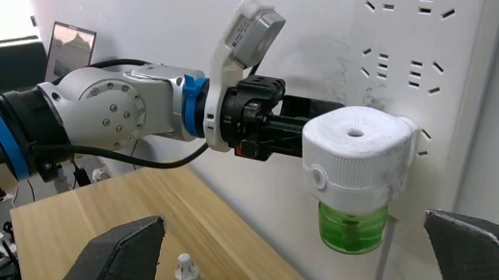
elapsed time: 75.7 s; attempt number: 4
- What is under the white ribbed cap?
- A green see-through container
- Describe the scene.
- A robot arm reaches in from the left, its gripper at a white ribbed device with a green see-through base. Behind it is a white panel with dark slots. A wooden surface with a small white object on it lies below.
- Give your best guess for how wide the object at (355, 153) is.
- Around 0.063 m
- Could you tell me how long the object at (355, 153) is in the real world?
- Around 0.094 m
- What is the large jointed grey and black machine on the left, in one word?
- Robot
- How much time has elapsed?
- 75.7 s
